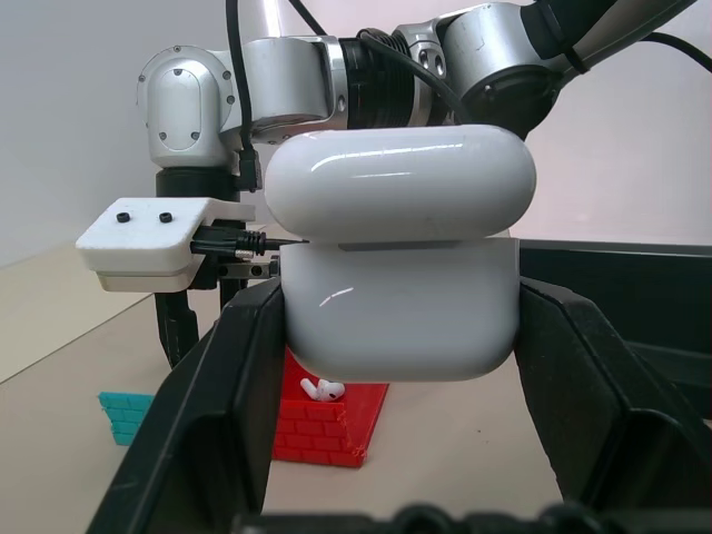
The real-world distance between the white case located at (401, 256) and the spot at pixel (467, 320) is approximately 2 cm.
The spot at pixel (508, 155) appears at a camera distance of 7 cm.
Between the spot at pixel (514, 107) and the white case located at (401, 256), the more distant from the lens is the spot at pixel (514, 107).
The camera's distance to the spot at pixel (199, 200) comes out to 21 cm.
The direct distance between the spot at pixel (199, 200) and the spot at pixel (372, 145) works out to 15 cm.
From where the picture was taken, the spot at pixel (287, 180) is about 8 cm away.
From the lens, the spot at pixel (164, 70) is about 23 cm away.
The camera is separated from the spot at pixel (467, 320) by 8 cm.
